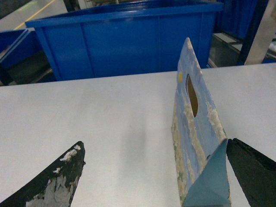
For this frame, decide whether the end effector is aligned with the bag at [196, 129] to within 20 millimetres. No
